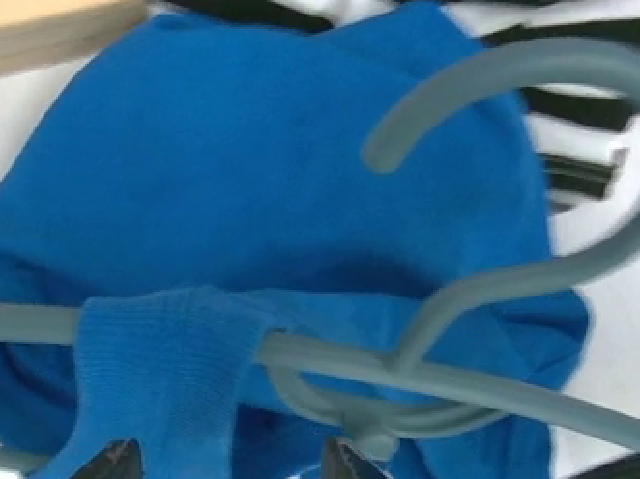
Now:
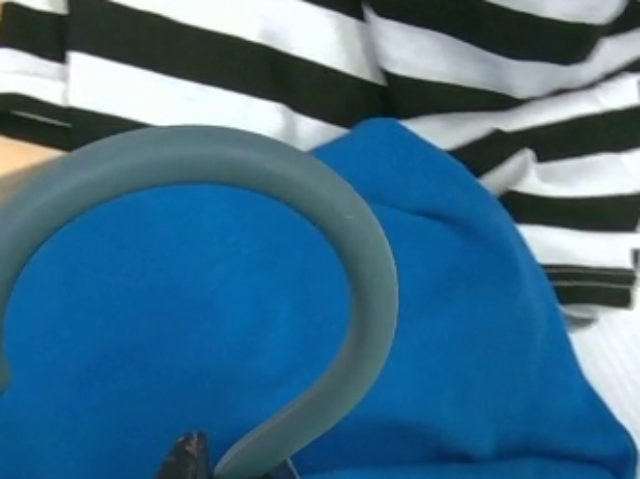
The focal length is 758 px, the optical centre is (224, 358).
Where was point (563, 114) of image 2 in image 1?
[578, 18]
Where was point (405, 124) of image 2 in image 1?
[445, 9]
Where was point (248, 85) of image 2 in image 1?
out of view
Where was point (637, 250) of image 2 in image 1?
[620, 149]
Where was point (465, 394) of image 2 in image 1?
[457, 252]
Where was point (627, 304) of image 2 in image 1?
[601, 196]
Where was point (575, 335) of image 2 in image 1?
[553, 217]
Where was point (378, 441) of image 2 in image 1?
[381, 280]
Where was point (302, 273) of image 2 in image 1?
[340, 130]
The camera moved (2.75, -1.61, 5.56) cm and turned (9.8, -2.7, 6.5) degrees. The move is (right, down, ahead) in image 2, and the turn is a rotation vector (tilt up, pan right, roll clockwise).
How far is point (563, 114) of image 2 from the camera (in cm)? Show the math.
Same point in image 1: (578, 18)
Lens distortion: small
With the camera's turn undone = (578, 18) rotated by (-9.8, 2.7, -6.5) degrees = (566, 121)
Parallax in y = 121 - 114 = 7 px, too small to triangulate
Depth ~ 31.5 cm
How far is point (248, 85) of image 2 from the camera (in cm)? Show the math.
Same point in image 1: out of view, so can't triangulate
Depth ~ 28.7 cm
